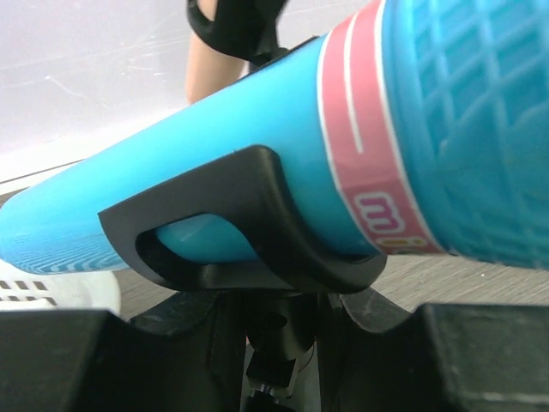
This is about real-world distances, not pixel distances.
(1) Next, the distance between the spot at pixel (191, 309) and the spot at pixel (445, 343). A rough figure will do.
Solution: 2 inches.
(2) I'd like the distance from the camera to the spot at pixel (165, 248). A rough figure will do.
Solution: 3 inches.
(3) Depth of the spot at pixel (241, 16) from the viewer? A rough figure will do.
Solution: 6 inches.
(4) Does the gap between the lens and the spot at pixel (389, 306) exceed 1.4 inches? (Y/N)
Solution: Y.
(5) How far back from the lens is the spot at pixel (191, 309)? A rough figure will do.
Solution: 3 inches.
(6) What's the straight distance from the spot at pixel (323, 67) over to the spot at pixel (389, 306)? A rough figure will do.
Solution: 2 inches.
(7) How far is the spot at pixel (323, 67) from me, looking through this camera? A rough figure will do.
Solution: 2 inches.
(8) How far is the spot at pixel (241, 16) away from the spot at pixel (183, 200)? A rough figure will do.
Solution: 5 inches.
